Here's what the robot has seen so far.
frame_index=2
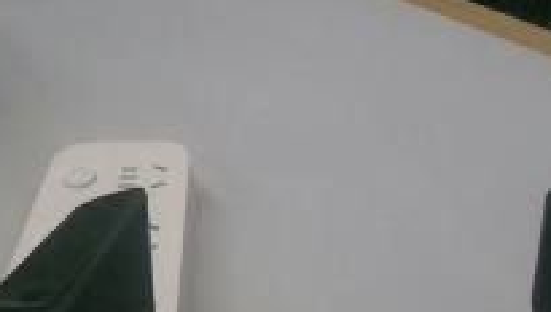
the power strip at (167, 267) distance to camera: 229 mm.
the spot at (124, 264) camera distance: 82 mm.
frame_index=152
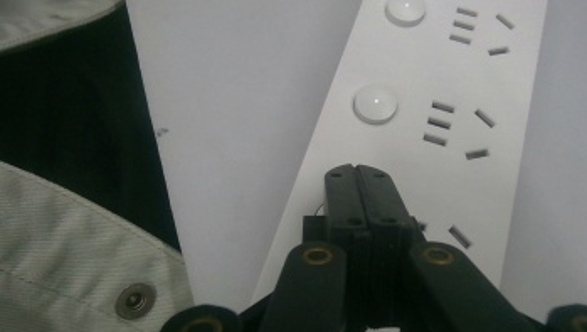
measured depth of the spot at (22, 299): 151 mm.
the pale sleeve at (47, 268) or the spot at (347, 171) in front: The spot at (347, 171).
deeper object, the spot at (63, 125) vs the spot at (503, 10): The spot at (63, 125).
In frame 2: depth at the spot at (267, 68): 448 mm.
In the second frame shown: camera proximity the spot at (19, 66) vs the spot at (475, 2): The spot at (475, 2).
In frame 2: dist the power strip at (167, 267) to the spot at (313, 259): 78 mm.
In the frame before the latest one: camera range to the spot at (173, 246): 238 mm.
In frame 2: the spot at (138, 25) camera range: 507 mm.
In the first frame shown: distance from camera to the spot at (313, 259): 278 mm.
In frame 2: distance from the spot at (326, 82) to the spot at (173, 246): 228 mm.
